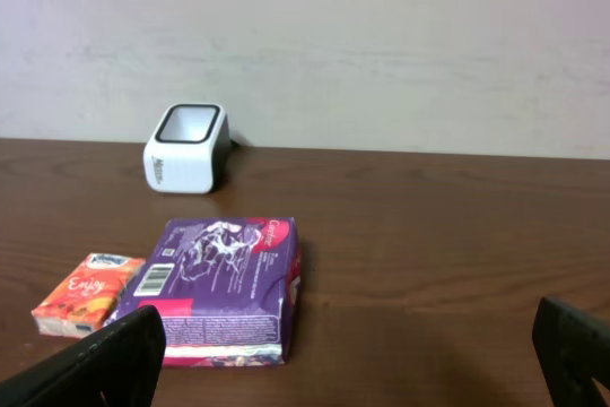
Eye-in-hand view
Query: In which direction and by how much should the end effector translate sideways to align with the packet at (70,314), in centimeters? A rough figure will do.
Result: Probably 20cm left.
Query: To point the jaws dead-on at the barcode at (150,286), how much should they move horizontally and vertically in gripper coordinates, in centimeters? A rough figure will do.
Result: Move 14cm left and 9cm down.
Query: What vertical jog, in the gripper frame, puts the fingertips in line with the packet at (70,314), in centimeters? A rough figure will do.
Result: The gripper should go 12cm down.
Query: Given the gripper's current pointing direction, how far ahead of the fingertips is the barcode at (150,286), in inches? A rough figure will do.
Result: 5in or so.
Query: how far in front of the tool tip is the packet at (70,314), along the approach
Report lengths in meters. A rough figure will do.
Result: Roughly 0.14m.
